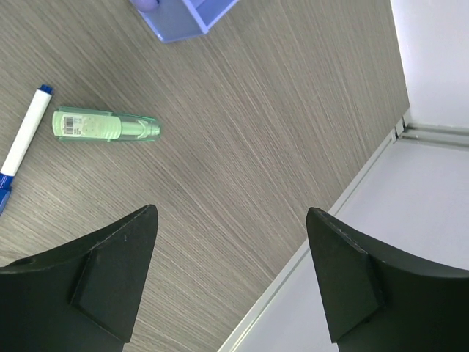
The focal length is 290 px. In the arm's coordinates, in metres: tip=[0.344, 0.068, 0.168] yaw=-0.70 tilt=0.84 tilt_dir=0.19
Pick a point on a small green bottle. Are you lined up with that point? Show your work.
Small green bottle: pixel (74, 124)
Going straight down, the gripper lands at: (138, 160)
Error right in the image ≈ -0.052 m
Error up in the image ≈ 0.037 m
Image right, in the arm's axes = (cos(yaw), sin(yaw)) = (cos(-0.70), sin(-0.70)) = (0.765, -0.644)
Image up, in the arm's axes = (-sin(yaw), cos(yaw)) = (0.644, 0.765)
Move = error right × image right + error up × image up = -0.052 × (0.765, -0.644) + 0.037 × (0.644, 0.765) = (-0.016, 0.062) m
Target = tip + move = (0.344, 0.068) + (-0.016, 0.062) = (0.328, 0.130) m
Length of the move = √((-0.016)² + 0.062²) = 0.064 m
Lined up (within 0.02 m)? 0.064 ≥ 0.02, so no
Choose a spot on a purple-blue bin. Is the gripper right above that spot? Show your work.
Purple-blue bin: pixel (174, 20)
Going straight down, the gripper lands at: (138, 160)
Error right in the image ≈ 0.018 m
Error up in the image ≈ 0.113 m
Image right, in the arm's axes = (cos(yaw), sin(yaw)) = (cos(-0.70), sin(-0.70)) = (0.765, -0.644)
Image up, in the arm's axes = (-sin(yaw), cos(yaw)) = (0.644, 0.765)
Move = error right × image right + error up × image up = 0.018 × (0.765, -0.644) + 0.113 × (0.644, 0.765) = (0.087, 0.075) m
Target = tip + move = (0.344, 0.068) + (0.087, 0.075) = (0.431, 0.143) m
Length of the move = √(0.087² + 0.075²) = 0.115 m
Lined up (within 0.02 m)? 0.115 ≥ 0.02, so no
